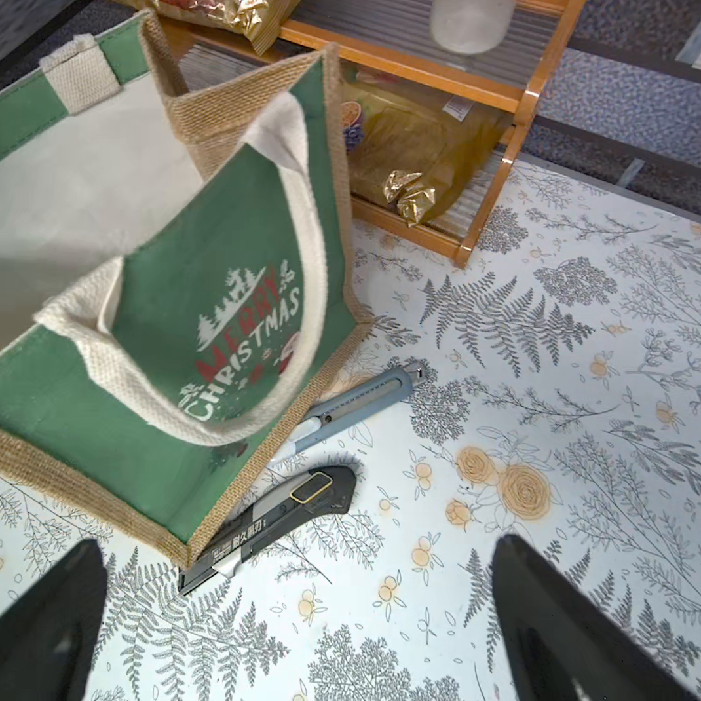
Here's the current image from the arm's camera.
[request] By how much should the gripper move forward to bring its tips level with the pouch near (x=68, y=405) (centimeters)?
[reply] 8.4
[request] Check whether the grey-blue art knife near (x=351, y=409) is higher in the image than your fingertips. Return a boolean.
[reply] true
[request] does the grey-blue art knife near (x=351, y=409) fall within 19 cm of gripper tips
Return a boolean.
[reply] false
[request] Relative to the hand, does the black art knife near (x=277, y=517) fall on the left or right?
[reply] left
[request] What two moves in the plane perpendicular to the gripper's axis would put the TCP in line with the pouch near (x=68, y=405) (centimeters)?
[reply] left: 9.5, down: 2.7
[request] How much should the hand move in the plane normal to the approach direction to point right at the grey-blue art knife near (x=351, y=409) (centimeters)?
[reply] right: 4.9, down: 16.0
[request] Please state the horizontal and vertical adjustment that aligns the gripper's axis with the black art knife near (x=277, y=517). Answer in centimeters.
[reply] left: 1.5, down: 20.8
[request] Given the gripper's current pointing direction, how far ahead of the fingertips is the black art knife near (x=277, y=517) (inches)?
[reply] 7.3
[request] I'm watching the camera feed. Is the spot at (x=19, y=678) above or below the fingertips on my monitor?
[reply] below
